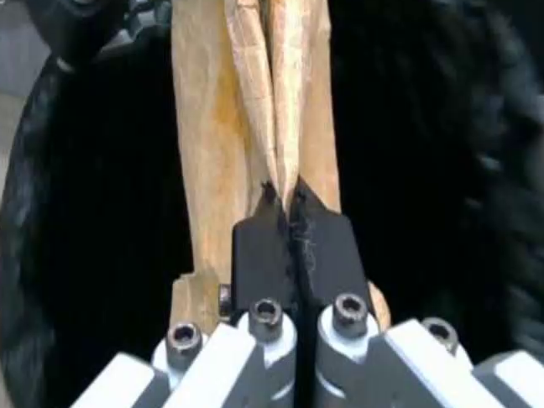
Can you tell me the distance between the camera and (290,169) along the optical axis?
0.12 metres

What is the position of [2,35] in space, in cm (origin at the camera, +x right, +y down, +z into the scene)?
(-40.3, -18.9, 58.2)

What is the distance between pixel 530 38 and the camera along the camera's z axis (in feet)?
2.25

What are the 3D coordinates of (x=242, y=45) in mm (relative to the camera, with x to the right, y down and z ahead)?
(-9, -36, 124)

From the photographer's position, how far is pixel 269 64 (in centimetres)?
12.7

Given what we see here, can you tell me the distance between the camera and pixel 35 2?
0.528 ft

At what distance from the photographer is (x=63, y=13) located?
6.22 inches

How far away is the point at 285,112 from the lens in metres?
0.12

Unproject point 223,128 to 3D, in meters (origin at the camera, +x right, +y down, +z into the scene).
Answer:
(-0.016, -0.019, 0.136)

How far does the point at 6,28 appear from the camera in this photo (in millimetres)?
582

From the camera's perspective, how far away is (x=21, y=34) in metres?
0.58

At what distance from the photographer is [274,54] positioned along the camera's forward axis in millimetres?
125
